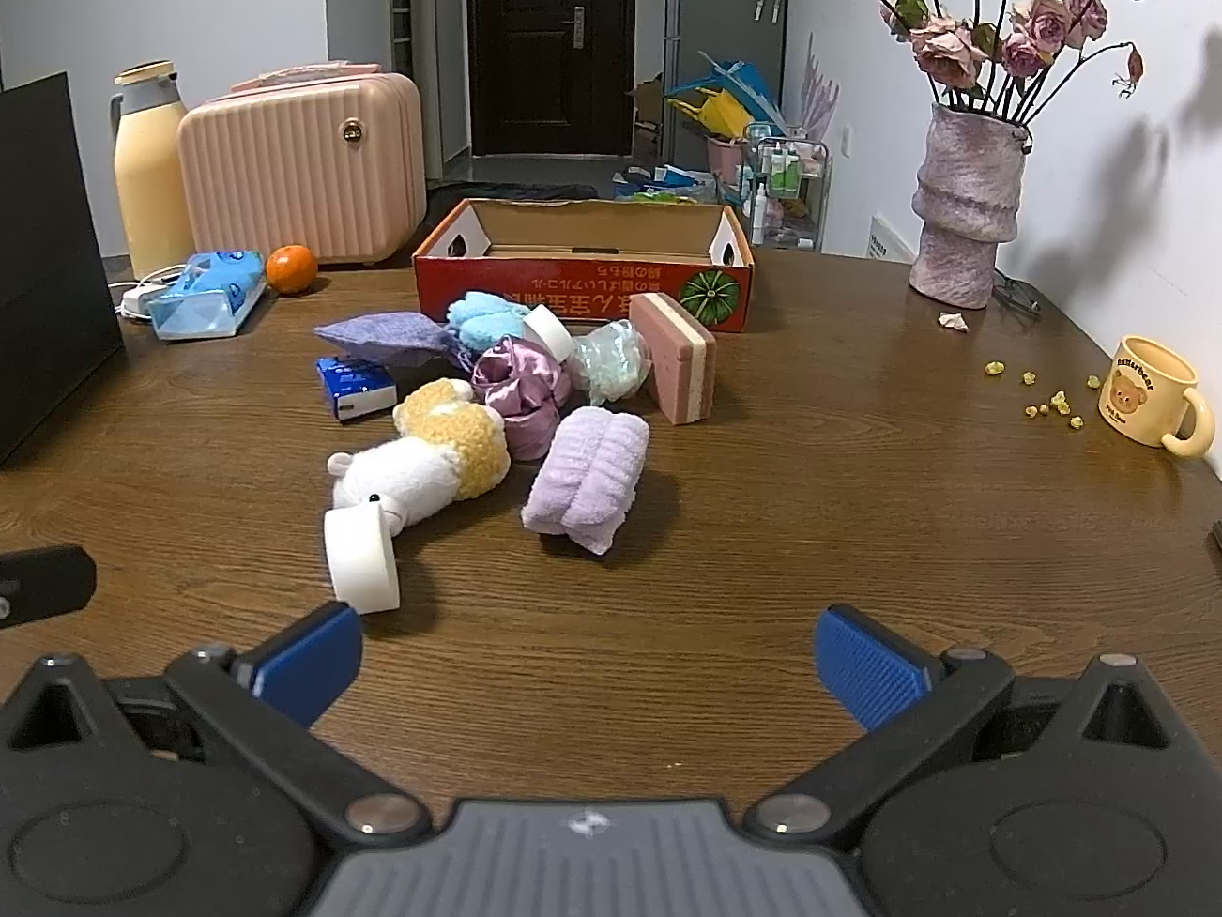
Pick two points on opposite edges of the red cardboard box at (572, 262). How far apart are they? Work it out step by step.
True span ≈ 33.6 cm
Edge pixels: (413, 256), (752, 269)
Span in the image = √((752 − 413)² + (269 − 256)²) = 339 px
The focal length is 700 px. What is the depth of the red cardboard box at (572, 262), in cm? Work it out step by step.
Depth = focal length × true span / span in the image = 700 × 33.6 / 339 = 69.4 cm
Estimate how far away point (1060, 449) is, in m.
0.522
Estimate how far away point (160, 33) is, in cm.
240.5
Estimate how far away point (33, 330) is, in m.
0.520
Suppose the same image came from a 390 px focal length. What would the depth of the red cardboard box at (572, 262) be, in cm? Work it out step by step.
Depth = focal length × true span / span in the image = 390 × 33.6 / 339 = 38.7 cm
